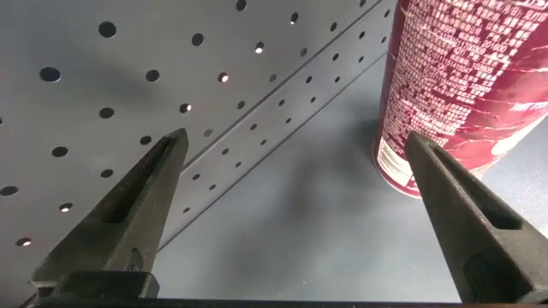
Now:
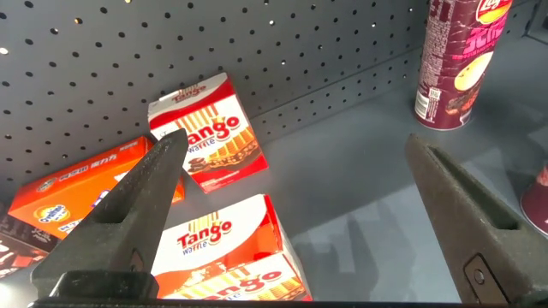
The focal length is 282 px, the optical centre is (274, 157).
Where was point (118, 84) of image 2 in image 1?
out of view
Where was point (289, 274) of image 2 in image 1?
out of view
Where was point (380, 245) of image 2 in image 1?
out of view
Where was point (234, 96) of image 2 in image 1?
out of view
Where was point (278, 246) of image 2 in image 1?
out of view
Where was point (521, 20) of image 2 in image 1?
out of view
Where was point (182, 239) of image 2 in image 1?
out of view
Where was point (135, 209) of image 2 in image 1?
on the gripper
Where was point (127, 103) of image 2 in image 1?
out of view
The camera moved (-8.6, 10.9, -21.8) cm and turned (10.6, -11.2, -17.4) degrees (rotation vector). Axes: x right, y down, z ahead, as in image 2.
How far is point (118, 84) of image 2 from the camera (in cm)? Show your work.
Same point in image 1: out of view, so can't triangulate
Depth by eye ≈ 31.1 cm
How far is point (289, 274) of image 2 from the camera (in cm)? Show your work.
Same point in image 1: out of view, so can't triangulate
Depth by eye ≈ 20.7 cm
